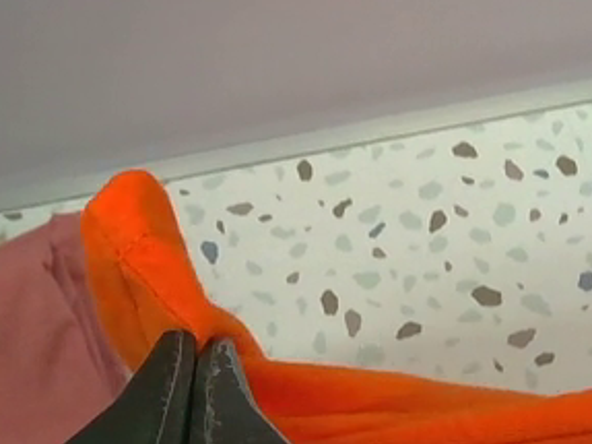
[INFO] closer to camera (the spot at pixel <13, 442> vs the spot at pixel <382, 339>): the spot at pixel <13, 442>
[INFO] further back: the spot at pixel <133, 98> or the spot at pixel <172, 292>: the spot at pixel <133, 98>
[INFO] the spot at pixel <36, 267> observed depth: 0.514 meters
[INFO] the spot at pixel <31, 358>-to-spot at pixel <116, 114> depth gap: 0.135 meters
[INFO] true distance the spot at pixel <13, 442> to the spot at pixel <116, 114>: 0.273 meters
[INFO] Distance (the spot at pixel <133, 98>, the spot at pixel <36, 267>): 0.173 meters
